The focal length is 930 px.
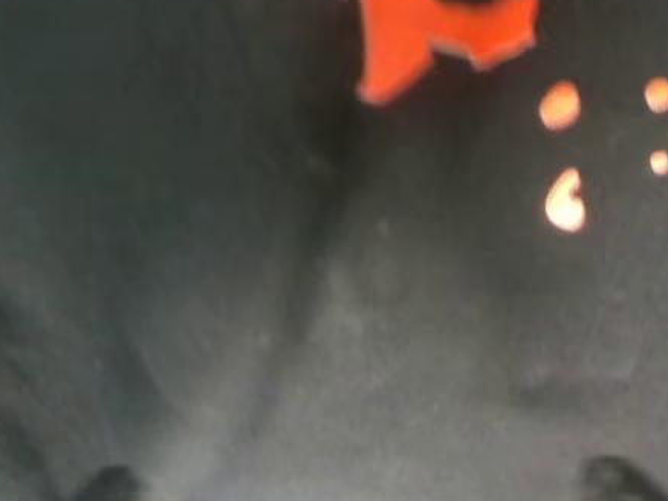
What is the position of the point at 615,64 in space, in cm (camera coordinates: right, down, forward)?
(3.8, -2.5, 12.7)

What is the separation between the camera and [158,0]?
0.133 meters

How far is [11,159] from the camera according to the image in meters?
0.150

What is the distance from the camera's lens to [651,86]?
128mm

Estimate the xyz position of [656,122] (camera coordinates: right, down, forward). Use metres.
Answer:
(0.044, -0.018, 0.130)

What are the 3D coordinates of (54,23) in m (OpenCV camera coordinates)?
(-0.041, -0.033, 0.138)

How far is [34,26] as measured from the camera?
13.9 centimetres

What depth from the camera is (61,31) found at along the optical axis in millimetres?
138

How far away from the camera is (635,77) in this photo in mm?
128

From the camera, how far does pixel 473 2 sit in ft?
0.413

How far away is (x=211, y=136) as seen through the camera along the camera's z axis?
0.466 ft

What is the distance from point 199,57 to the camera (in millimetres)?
136
